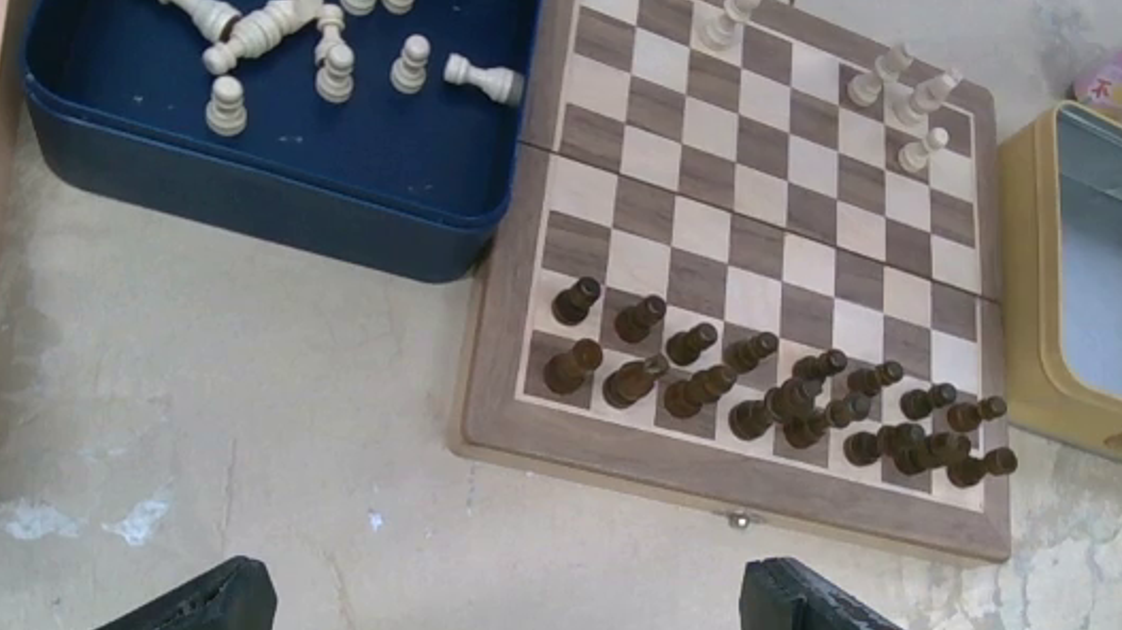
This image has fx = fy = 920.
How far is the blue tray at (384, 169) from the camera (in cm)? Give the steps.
Actual size ≈ 18.6 cm
Edge pixels: (31, 20), (473, 90)
Size in the image = sqrt((473 - 31)^2 + (90 - 20)^2) = 448 px
Distance from the camera = focal length * actual size / size in the image = 920 * 18.6 / 448 = 38.2 cm
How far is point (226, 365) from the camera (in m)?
0.370
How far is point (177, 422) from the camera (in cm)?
35.7
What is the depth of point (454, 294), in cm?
41.3
